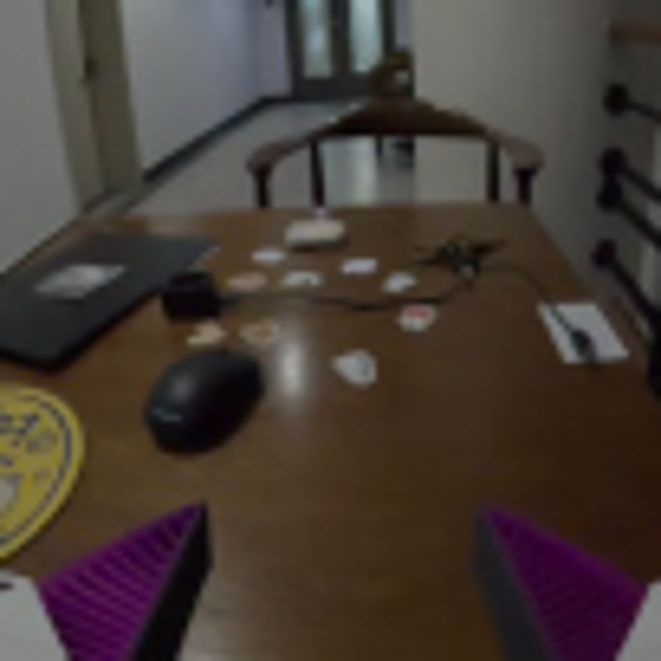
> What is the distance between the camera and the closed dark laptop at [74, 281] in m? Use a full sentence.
Seen from the camera, the closed dark laptop at [74, 281] lies at a depth of 0.614 metres.
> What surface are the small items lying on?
A brown wooden table
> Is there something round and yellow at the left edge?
Yes, a yellow rounded item with dark markings is partly visible at the left edge.
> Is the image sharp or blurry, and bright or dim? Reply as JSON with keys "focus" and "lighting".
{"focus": "blurry", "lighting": "dim"}
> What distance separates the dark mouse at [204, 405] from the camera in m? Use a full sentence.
The dark mouse at [204, 405] appears at a camera distance of 0.384 metres.
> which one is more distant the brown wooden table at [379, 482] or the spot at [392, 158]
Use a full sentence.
Ranking the brown wooden table at [379, 482] and the spot at [392, 158] by depth, the farther comes out as the spot at [392, 158].
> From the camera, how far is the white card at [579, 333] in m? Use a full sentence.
From where the picture was taken, the white card at [579, 333] is about 0.465 metres away.
